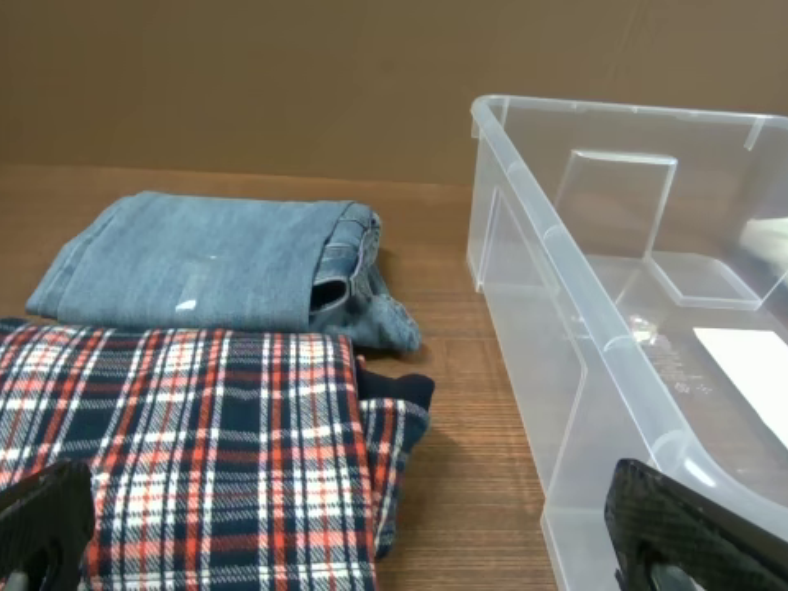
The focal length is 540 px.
**Question:** What's the distance between the gripper's fingertips and the denim at pixel 179,261? Report lengths in cm. Just the number.
**Answer:** 30.5

**Question:** How much reach is still needed along the approach axis to get level with the plaid shirt at pixel 209,417? Report lengths in cm. Just the number.
**Answer:** 13.2

**Question:** What's the left-right separation from the fingertips to the plaid shirt at pixel 209,417? Report lengths in cm. Just the number. Use signs: + is left.
**Answer:** 6.9

